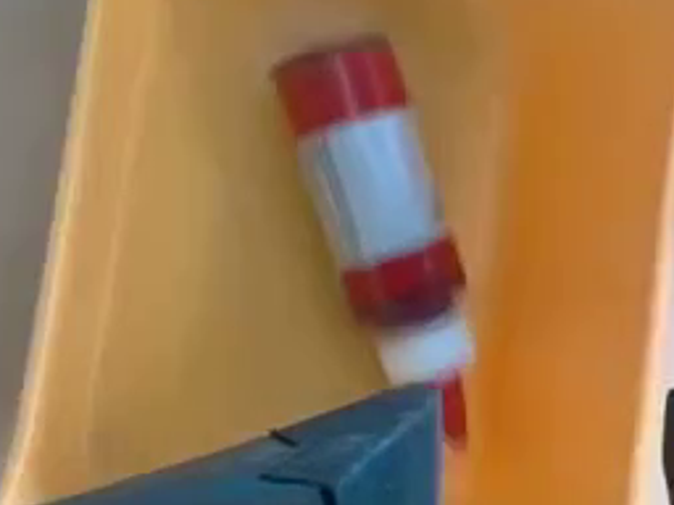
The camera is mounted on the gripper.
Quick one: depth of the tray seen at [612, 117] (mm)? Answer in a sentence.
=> The distance from the camera to the tray seen at [612, 117] is 229 mm.
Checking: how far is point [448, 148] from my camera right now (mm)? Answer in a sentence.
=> Point [448, 148] lies at roughly 271 mm from the camera.
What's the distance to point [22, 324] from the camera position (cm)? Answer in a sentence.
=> Point [22, 324] appears at a camera distance of 24.3 cm.
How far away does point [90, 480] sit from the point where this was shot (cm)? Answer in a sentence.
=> From where the picture was taken, point [90, 480] is about 24.3 cm away.
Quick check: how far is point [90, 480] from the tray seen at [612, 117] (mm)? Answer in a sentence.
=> Taking depth into account, point [90, 480] and the tray seen at [612, 117] are 174 mm apart.
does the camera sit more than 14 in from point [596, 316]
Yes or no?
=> No.
